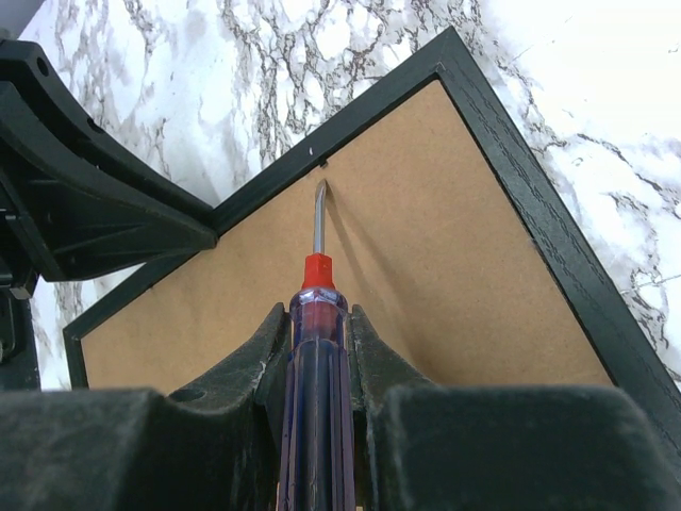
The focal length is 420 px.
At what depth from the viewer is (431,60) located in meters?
0.186

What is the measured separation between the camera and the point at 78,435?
3.2cm

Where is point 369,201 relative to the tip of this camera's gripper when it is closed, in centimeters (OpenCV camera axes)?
(1.8, -4.6, 4.9)

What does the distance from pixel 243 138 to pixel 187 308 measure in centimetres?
11.0

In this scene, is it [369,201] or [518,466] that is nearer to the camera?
[518,466]

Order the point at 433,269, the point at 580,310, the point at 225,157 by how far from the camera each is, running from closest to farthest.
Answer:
the point at 580,310
the point at 433,269
the point at 225,157

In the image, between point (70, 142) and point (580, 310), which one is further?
point (70, 142)

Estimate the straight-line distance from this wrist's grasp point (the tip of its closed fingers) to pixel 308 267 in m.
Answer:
0.020

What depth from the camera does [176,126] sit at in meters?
0.296

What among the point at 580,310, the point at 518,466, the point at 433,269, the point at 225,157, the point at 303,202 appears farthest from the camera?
the point at 225,157

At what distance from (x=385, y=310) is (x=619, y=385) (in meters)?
0.091

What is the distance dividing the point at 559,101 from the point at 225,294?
19.2 cm

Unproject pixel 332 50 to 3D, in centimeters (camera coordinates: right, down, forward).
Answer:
(-0.6, -11.6, 23.2)

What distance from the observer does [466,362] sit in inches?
6.62

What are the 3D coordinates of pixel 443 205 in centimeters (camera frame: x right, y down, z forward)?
(4.3, -2.3, 18.0)

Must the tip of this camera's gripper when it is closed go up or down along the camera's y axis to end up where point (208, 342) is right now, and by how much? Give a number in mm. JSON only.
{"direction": "down", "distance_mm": 29}

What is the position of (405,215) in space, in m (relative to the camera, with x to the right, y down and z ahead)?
(0.028, -0.019, 0.188)

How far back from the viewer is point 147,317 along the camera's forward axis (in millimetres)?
273

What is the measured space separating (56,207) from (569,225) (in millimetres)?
224

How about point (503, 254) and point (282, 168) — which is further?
point (282, 168)

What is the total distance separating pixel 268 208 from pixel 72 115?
0.102 meters

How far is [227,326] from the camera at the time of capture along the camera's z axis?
0.237 m

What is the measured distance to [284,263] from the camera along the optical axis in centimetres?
22.0

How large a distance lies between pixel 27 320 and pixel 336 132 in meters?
0.356

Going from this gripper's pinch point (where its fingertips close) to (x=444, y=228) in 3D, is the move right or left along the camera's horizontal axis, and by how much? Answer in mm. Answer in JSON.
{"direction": "right", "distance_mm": 49}

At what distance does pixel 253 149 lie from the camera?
255 mm

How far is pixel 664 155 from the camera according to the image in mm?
151
